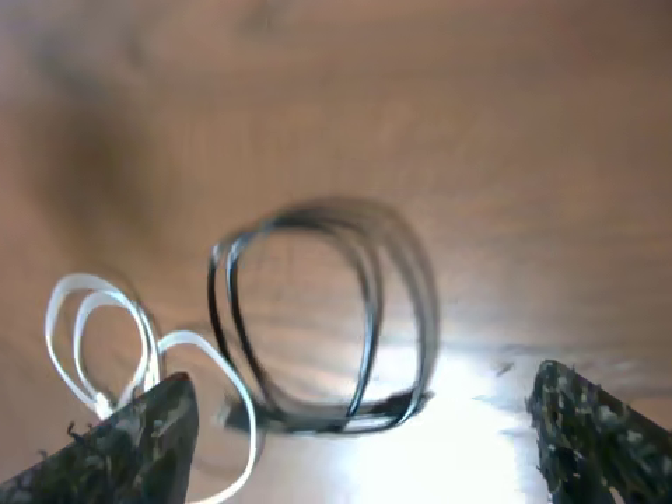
nearer to lens (the spot at pixel (308, 150) / the spot at pixel (543, 325)): the spot at pixel (543, 325)
the spot at pixel (615, 340) → the spot at pixel (671, 83) length: 12 cm
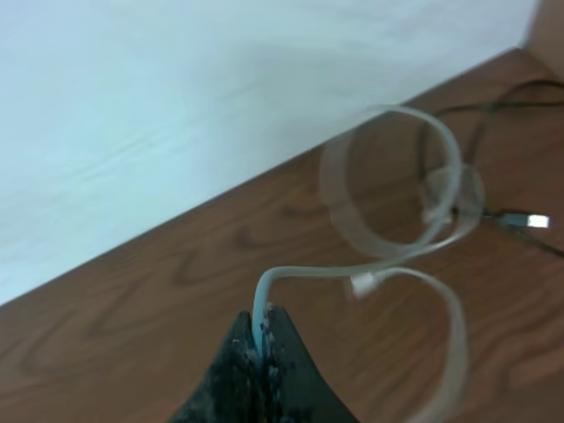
nearer to lens (the spot at pixel (253, 215) / the spot at pixel (161, 143)): the spot at pixel (161, 143)
the spot at pixel (253, 215) → the spot at pixel (161, 143) length: 16 cm
